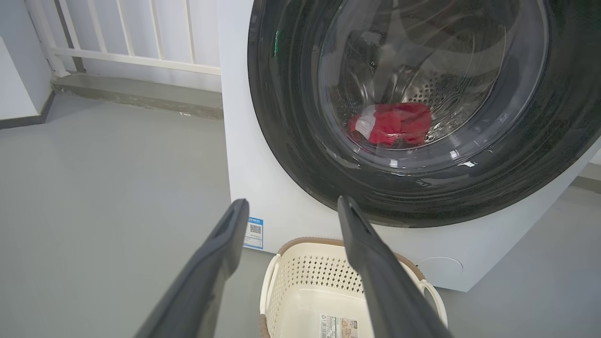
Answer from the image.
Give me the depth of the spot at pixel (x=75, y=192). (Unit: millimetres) approximately 661 mm
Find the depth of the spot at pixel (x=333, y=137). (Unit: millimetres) approximately 372 mm
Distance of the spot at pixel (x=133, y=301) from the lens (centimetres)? approximately 44.1 cm
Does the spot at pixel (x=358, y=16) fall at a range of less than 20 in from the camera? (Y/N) Y
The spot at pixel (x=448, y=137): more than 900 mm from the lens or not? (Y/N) N
